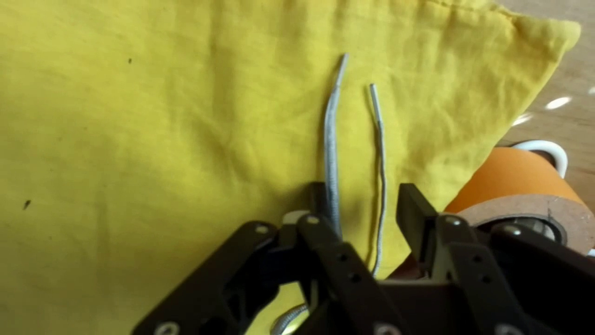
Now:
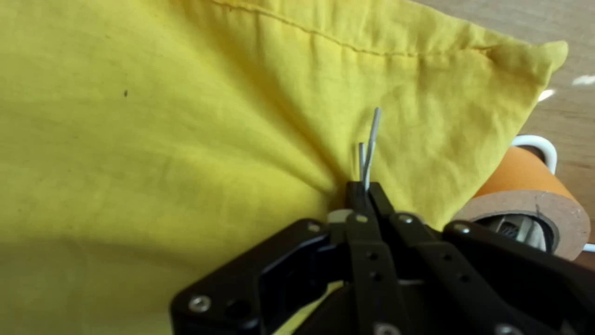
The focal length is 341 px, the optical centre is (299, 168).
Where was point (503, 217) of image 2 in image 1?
[515, 219]
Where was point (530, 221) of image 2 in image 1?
[541, 224]
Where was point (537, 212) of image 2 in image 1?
[548, 216]
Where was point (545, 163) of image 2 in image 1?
[556, 168]
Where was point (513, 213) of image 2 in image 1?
[525, 216]
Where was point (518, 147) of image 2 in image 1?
[531, 151]
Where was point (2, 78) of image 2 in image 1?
[39, 64]
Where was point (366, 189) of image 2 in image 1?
moved
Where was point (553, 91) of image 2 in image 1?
[569, 98]
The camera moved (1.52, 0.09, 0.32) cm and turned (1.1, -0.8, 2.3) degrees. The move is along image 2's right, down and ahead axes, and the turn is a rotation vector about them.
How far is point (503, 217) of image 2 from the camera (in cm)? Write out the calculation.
Match in image 1: (515, 219)
Lens distortion: small
Without the rotation = (515, 219) rotated by (-1.1, 0.8, -2.3) degrees = (524, 217)
Shift in x = 524 - 503 = 21 px
Pixels from centre = 524 - 299 = 225 px
Depth = (focal length · move right - pixels from centre · move ahead) / shift = (341 · 1.52 - 225 · 0.32) / 21 = (518.32 - 72) / 21 = 446.32 / 21 = 21.3 cm
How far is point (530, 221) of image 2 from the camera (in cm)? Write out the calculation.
Match in image 1: (541, 224)
Lens distortion: small
Without the rotation = (541, 224) rotated by (-1.1, 0.8, -2.3) degrees = (551, 221)
Shift in x = 551 - 530 = 21 px
Pixels from centre = 551 - 299 = 252 px
Depth = (focal length · move right - pixels from centre · move ahead) / shift = (341 · 1.52 - 252 · 0.32) / 21 = (518.32 - 80.64) / 21 = 437.68 / 21 = 20.8 cm
